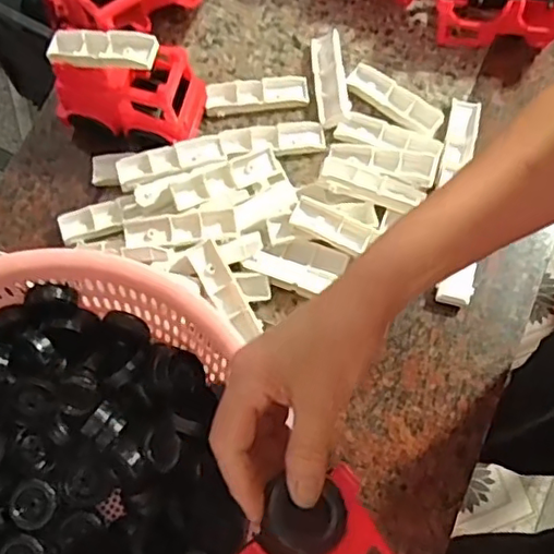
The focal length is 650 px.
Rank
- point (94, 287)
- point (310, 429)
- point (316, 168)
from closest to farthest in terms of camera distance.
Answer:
1. point (310, 429)
2. point (94, 287)
3. point (316, 168)

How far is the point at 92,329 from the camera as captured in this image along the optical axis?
0.62 m

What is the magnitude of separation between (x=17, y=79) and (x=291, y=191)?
0.98 metres

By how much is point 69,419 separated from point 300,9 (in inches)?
20.95

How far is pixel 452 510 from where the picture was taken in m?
0.60

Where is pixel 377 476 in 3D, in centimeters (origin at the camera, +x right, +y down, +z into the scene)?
(9.6, 19.0, 61.5)

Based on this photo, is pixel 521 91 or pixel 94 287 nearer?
pixel 94 287

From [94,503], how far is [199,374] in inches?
6.15

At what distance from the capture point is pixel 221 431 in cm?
33.3

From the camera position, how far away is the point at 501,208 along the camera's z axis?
1.179ft

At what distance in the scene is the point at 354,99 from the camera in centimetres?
74.4

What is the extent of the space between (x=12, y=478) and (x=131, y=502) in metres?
0.11

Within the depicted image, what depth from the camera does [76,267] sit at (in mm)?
550

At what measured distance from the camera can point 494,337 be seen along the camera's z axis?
2.159ft

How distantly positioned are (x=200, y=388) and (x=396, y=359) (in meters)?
0.20

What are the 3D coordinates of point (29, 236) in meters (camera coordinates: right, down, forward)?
(-0.269, -0.045, 0.698)

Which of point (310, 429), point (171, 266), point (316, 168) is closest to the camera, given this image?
point (310, 429)

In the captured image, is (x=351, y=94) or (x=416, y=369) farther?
(x=351, y=94)

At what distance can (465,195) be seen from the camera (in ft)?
1.15

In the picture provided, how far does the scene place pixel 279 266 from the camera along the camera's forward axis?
0.65 meters

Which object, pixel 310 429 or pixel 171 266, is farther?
pixel 171 266

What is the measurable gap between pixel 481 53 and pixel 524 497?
83.8 cm

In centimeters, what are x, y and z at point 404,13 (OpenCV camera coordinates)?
(14.7, -30.5, 77.3)
